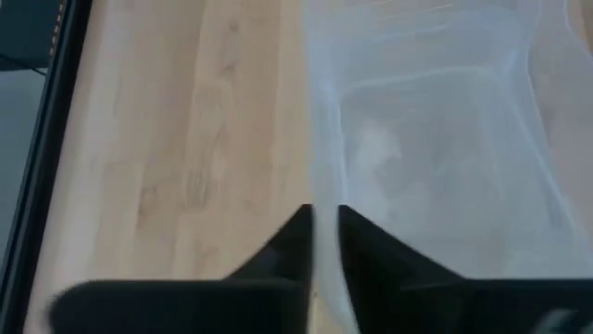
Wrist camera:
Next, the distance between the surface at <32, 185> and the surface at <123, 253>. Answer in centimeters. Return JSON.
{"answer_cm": 13.7}

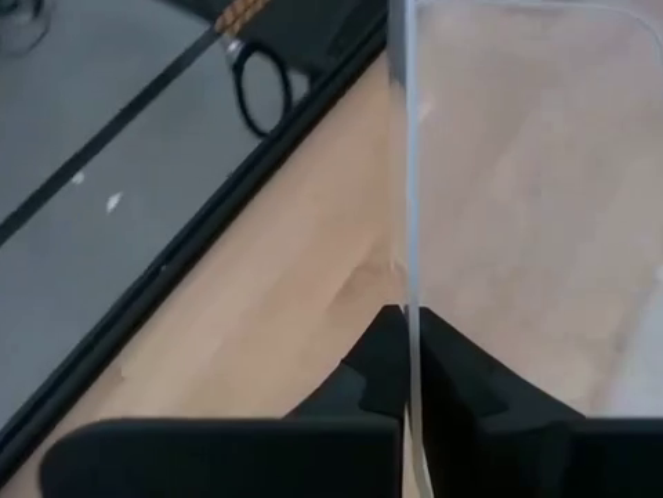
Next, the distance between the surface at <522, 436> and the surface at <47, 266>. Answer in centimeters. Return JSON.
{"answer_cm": 159.6}

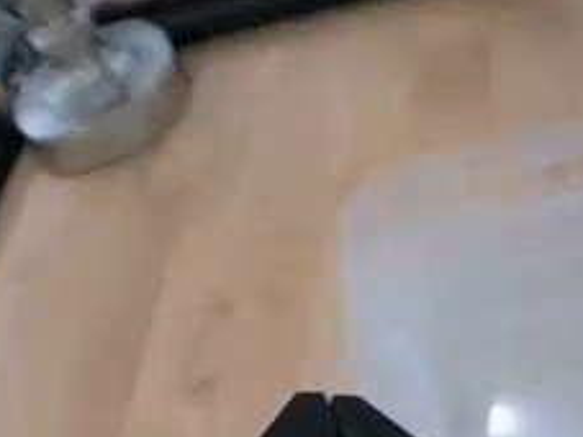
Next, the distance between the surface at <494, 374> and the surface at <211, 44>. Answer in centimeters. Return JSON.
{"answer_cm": 38.2}

